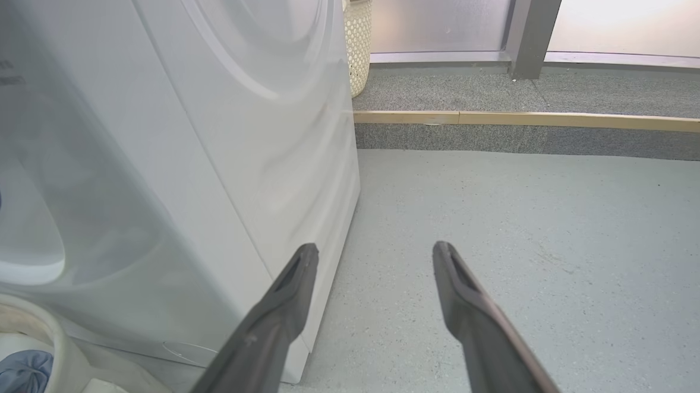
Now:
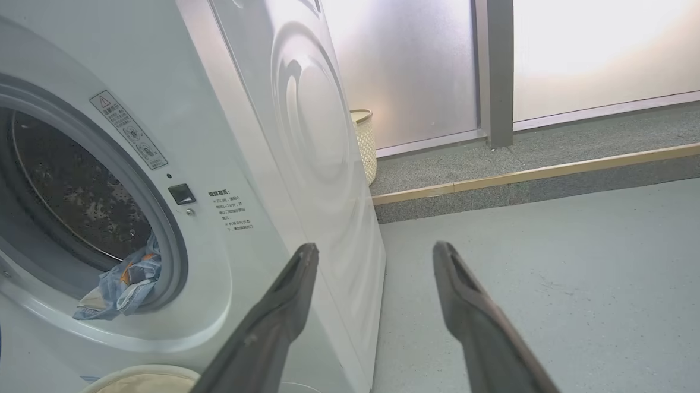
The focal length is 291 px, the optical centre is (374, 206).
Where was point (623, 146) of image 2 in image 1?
[667, 108]
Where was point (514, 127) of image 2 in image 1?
[546, 57]
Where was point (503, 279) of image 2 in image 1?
[494, 240]
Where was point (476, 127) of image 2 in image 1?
[500, 48]
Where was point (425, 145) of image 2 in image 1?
[432, 59]
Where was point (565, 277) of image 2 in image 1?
[567, 251]
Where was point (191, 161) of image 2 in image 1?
out of view
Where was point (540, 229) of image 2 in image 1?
[547, 188]
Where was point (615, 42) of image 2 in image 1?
out of view
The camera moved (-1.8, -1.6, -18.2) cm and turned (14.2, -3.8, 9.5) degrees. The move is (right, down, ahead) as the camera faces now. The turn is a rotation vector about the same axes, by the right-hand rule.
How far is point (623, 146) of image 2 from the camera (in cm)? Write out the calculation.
In image 1: (667, 108)
Lens distortion: too large to triangulate
Estimated depth: about 95.5 cm
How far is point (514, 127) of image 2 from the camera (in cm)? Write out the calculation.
In image 1: (546, 57)
Lens distortion: small
With the camera's turn undone = (546, 57) rotated by (-14.2, 3.8, -9.5) degrees = (534, 110)
Shift in x = 534 - 514 = 20 px
Pixels from centre = 534 - 374 = 160 px
Depth = (focal length * move right - pixels from centre * move ahead) / shift = (291 * (-1.8) - 160 * (-18.2)) / 20 = (-523.8 - (-2912)) / 20 = 2388.2 / 20 = 119.4 cm
